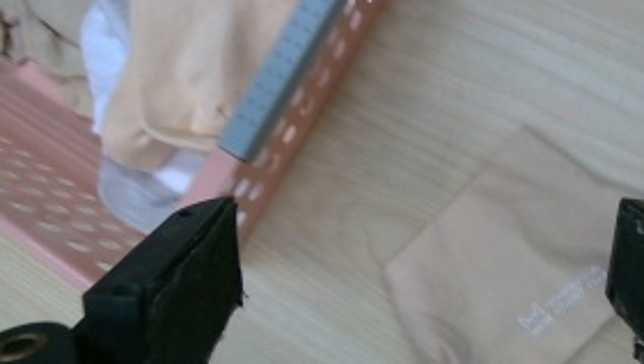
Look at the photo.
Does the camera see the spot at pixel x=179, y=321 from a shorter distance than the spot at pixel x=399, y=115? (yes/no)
Yes.
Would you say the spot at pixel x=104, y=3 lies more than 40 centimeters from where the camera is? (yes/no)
No.
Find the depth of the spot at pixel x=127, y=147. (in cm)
24
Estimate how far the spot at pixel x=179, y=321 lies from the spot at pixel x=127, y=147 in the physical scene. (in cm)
18
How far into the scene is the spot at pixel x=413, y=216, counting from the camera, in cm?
23
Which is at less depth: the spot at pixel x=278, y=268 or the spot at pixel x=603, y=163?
spot at pixel x=603, y=163
